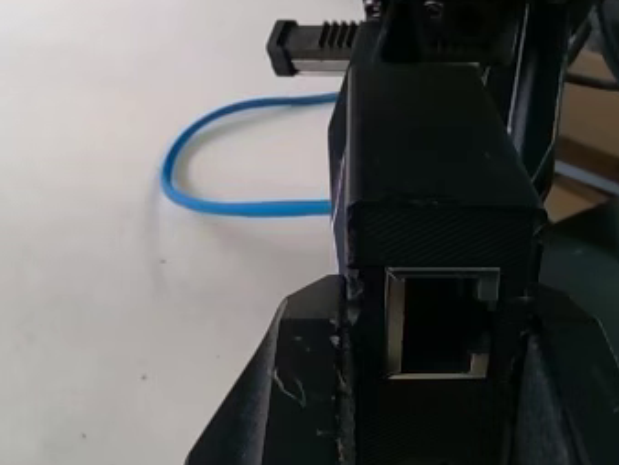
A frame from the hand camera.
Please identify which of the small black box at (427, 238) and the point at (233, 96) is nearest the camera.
It's the small black box at (427, 238).
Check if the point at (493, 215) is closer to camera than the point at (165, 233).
Yes
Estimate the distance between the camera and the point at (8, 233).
About 0.296 metres.
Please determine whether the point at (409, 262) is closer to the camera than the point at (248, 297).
Yes
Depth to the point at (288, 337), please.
The point at (288, 337) sits about 0.077 metres away.
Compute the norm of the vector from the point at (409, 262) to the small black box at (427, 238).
About 0.003 metres apart.
